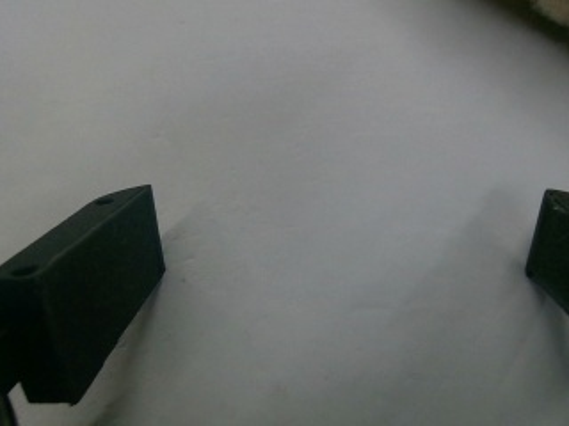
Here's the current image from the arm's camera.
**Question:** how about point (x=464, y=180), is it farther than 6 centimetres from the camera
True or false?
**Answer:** True

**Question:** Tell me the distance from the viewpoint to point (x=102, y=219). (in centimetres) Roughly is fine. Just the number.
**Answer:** 7

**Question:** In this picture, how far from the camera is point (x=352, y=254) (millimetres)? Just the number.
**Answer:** 99

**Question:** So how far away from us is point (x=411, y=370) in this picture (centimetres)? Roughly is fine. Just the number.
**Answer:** 9

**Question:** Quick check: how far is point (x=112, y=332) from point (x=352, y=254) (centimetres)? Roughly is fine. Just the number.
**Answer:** 6

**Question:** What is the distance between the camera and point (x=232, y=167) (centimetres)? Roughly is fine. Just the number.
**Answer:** 11

